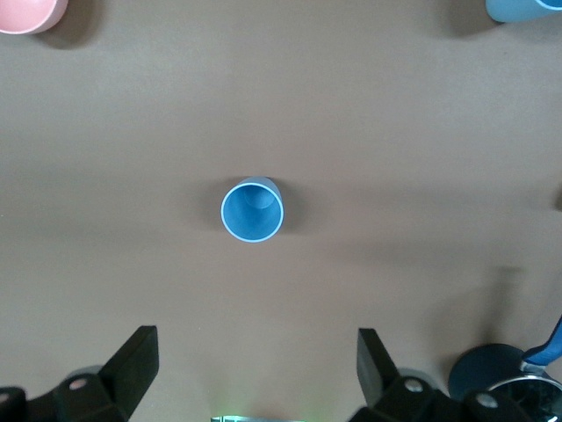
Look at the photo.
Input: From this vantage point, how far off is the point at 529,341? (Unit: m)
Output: 0.596
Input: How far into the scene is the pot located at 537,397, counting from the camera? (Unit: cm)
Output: 52.4
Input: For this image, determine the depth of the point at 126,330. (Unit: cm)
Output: 61.3
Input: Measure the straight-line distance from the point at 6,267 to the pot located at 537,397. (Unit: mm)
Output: 896
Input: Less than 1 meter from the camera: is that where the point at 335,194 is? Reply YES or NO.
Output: YES.
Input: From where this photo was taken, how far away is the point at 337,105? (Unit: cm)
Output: 48.8
